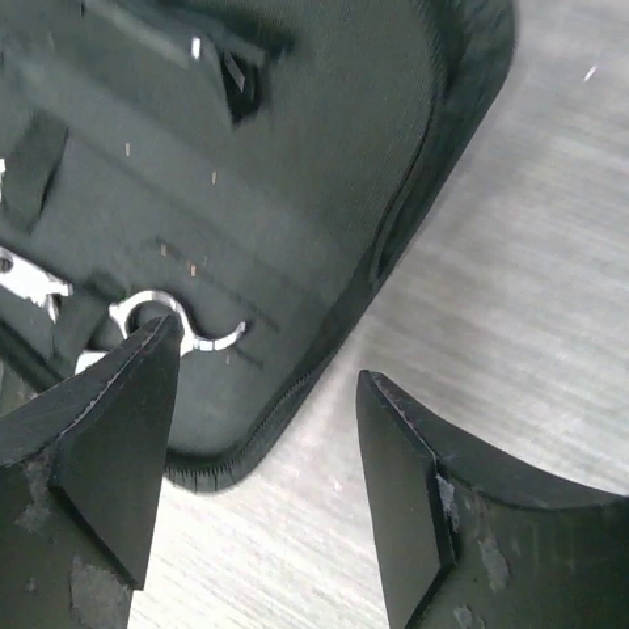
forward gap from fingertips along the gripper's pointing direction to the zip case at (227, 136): 3.3 in
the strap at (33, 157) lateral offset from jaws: 3.5 in to the left
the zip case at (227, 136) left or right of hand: left
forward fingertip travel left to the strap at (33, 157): 4.0 in
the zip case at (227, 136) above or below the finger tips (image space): above
